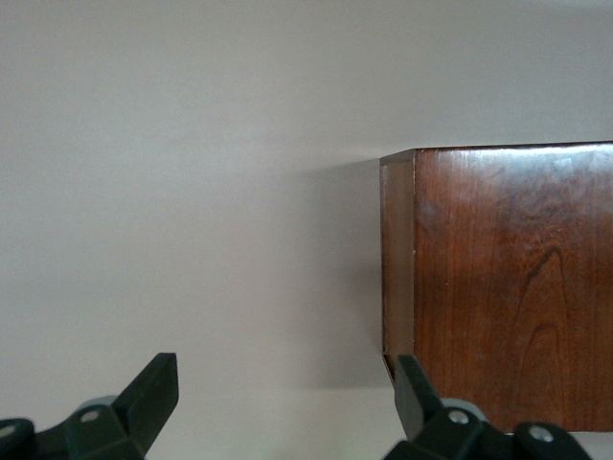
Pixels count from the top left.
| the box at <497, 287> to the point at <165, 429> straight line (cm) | 62.3 |
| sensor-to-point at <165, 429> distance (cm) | 67.8 |
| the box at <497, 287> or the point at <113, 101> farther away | point at <113, 101> |
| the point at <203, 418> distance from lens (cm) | 67.4 |
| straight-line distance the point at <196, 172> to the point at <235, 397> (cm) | 40.4 |
